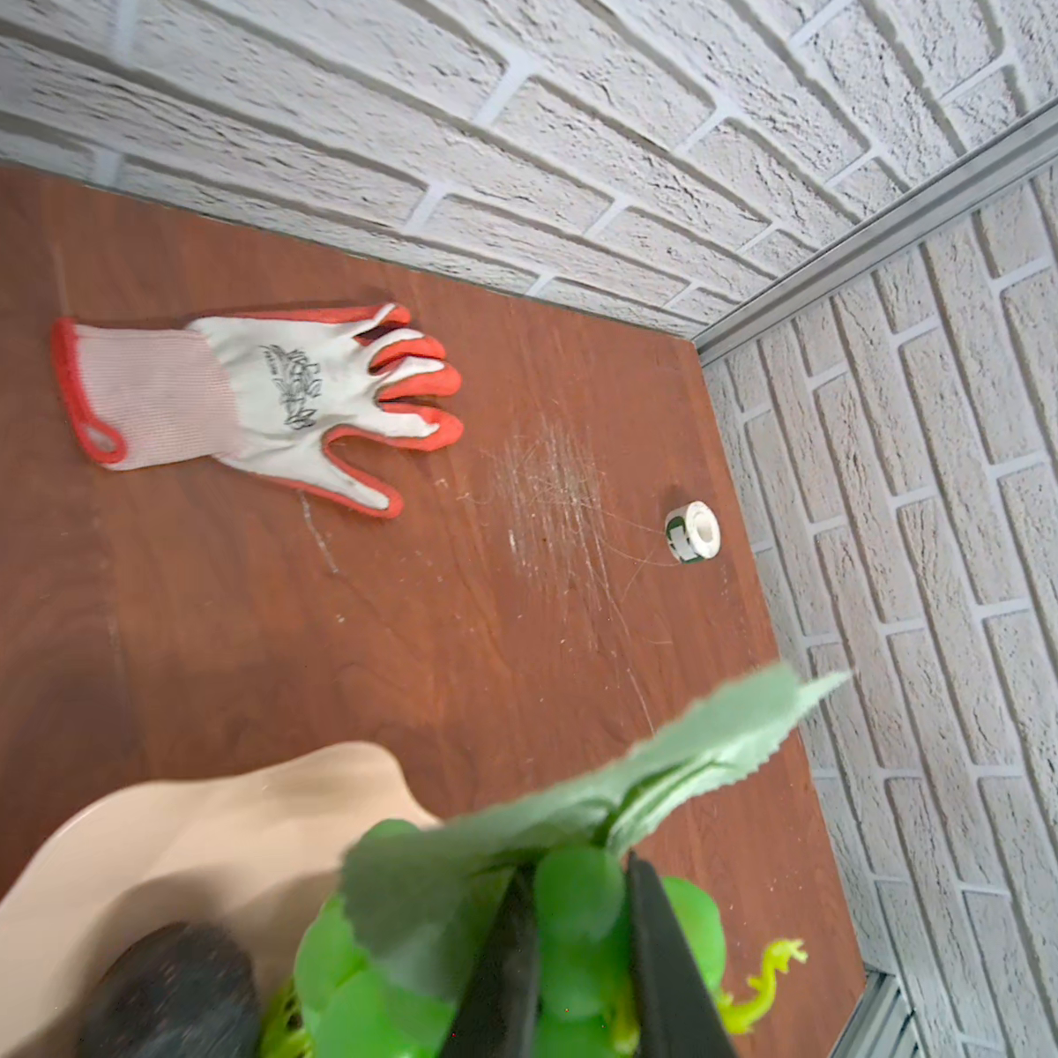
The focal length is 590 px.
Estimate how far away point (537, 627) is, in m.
0.444
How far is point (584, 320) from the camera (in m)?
0.579
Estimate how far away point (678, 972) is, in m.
0.069
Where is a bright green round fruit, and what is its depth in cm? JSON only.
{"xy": [579, 875], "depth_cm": 8.3}
